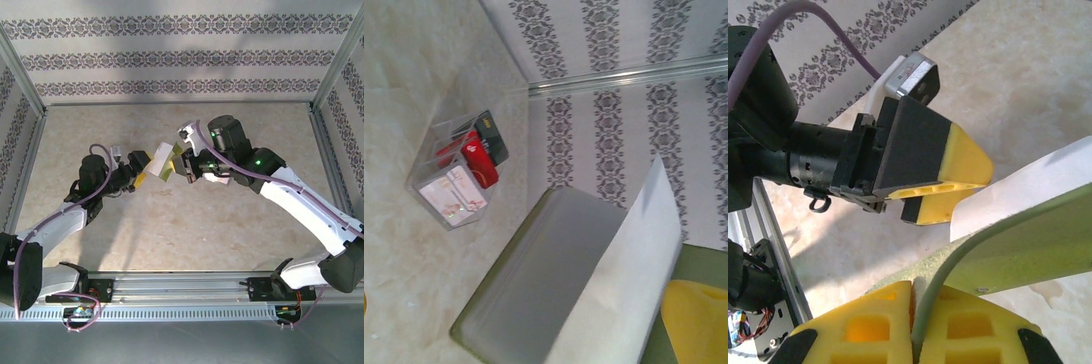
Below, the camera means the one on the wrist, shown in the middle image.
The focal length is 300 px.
<question>Determine the left-right offset of the credit cards near x=474, y=155 from the fingertips. Measure in inches. Reply in plain English.</question>
<answer>About 1.9 in to the left.</answer>
<question>Forward gap along the tool axis between gripper tips and the credit cards near x=474, y=155 in inches? Reply in plain English.</question>
<answer>10.7 in from the fingertips.</answer>
